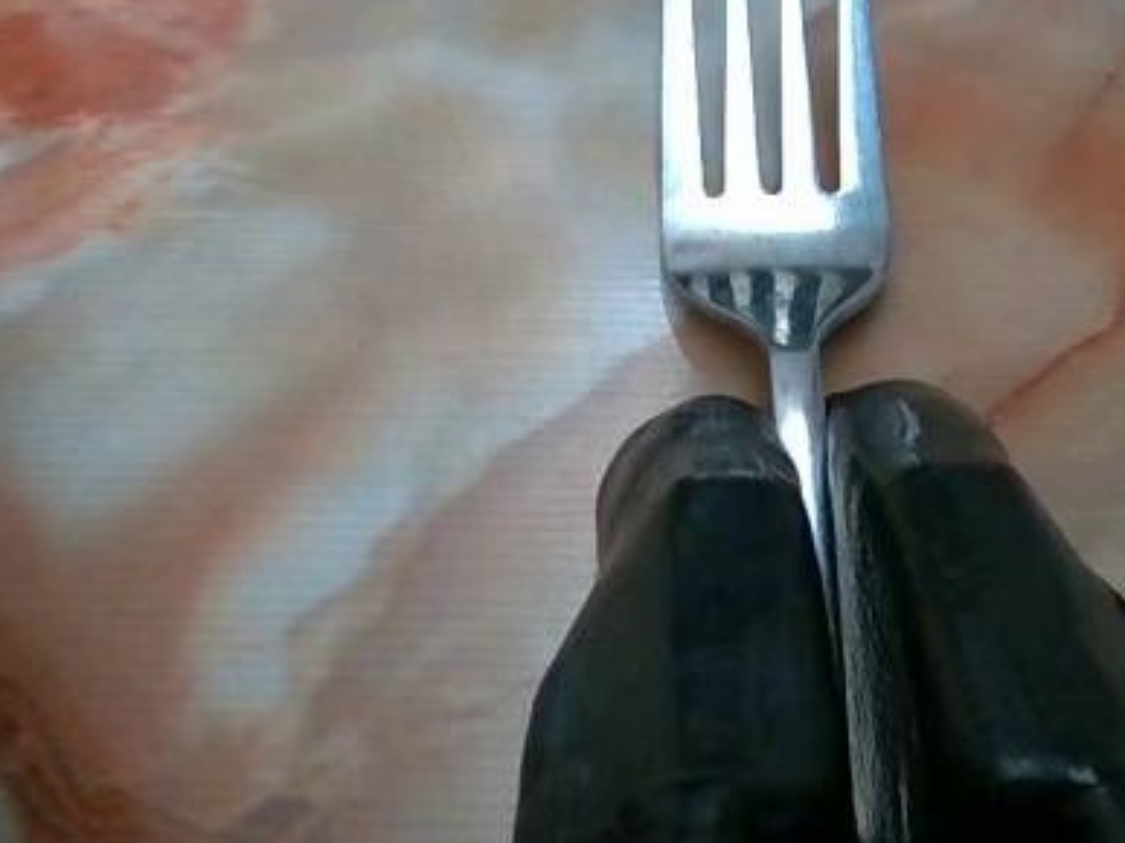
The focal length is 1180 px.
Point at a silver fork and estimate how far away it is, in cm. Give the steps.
Location: (789, 263)
Opposite edges: (664, 229), (888, 229)
Size in pixels = 888 - 664 = 224 px
Actual size ≈ 2.4 cm
Depth = focal length × actual size / size in pixels = 1180 × 2.4 / 224 = 12.6 cm
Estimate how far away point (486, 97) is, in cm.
14.0
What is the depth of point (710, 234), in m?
0.12
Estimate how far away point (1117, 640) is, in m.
0.07
